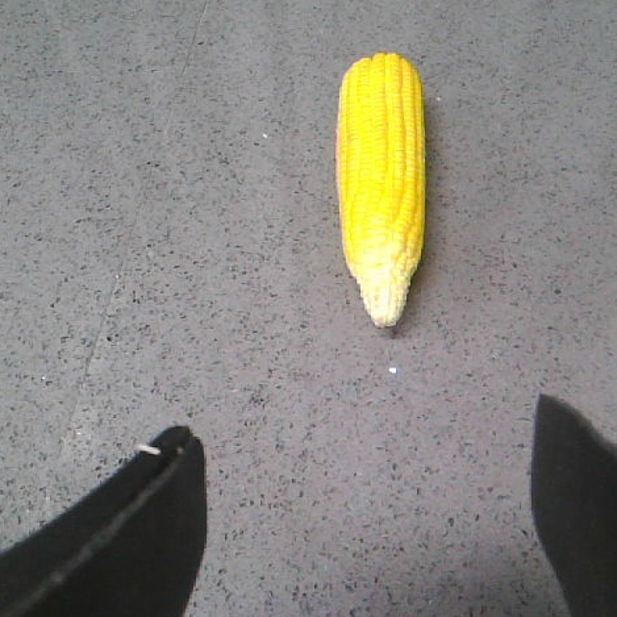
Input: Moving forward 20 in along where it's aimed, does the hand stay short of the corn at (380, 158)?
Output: No
